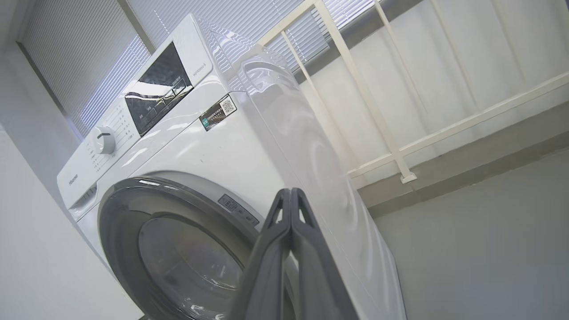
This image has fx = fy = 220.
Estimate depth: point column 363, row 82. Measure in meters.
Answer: 1.023 meters.
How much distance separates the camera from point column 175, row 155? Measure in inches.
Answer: 15.0 inches.
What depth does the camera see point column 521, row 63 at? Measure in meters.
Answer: 0.849 meters.
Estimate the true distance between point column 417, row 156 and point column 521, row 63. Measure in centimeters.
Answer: 56.9 centimeters.
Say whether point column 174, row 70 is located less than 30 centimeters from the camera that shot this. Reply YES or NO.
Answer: NO.
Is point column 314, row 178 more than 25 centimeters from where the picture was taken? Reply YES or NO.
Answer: YES.
